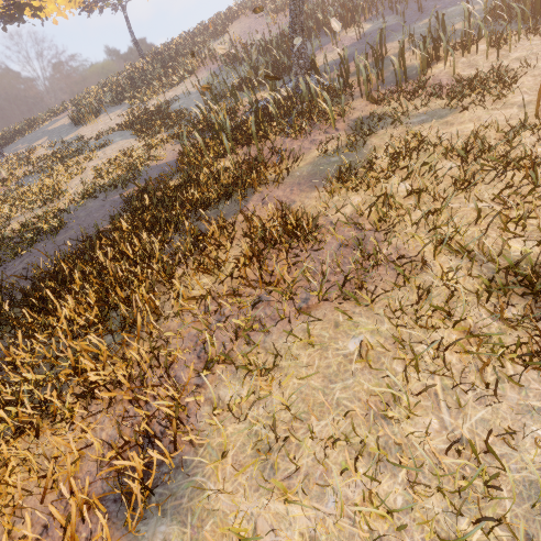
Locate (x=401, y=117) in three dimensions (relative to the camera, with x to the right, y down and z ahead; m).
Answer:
(3.06, -3.61, 8.24)

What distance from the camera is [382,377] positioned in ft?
11.7

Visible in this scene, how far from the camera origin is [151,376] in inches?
171

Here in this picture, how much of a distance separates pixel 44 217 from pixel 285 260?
29.3 ft

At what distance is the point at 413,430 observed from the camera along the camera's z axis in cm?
319

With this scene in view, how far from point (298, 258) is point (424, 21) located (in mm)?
13595

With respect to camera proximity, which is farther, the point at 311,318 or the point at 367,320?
the point at 311,318

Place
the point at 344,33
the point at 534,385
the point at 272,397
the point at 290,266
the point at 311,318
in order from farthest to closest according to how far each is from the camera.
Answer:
the point at 344,33 > the point at 290,266 > the point at 311,318 > the point at 272,397 > the point at 534,385

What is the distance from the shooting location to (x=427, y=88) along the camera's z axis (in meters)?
9.05

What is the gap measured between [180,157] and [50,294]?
6.53 metres

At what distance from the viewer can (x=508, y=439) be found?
9.27 feet

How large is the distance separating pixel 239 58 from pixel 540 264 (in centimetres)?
2004

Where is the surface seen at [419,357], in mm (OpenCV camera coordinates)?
(1476, 863, 3598)

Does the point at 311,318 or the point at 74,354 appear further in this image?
the point at 74,354

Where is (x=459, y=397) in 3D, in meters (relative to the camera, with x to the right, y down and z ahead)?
(1.68, 1.13, 3.26)

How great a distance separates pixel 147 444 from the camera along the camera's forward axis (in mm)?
3796

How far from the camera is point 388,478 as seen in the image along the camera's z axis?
3.00 metres

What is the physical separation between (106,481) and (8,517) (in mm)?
1045

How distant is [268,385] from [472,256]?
2.87m

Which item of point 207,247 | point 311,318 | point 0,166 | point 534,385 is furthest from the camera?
point 0,166

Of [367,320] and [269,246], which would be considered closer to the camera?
[367,320]

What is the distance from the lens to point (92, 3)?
32.9 meters

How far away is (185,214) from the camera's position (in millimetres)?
7415
